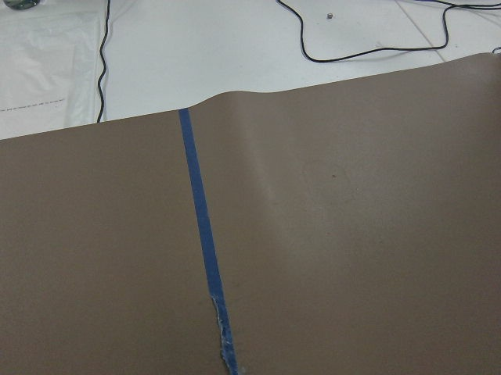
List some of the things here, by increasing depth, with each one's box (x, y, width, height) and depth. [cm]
blue tape strip: [178, 109, 60, 266]; 27.2 cm
clear plastic bag: [0, 12, 100, 126]; 57.3 cm

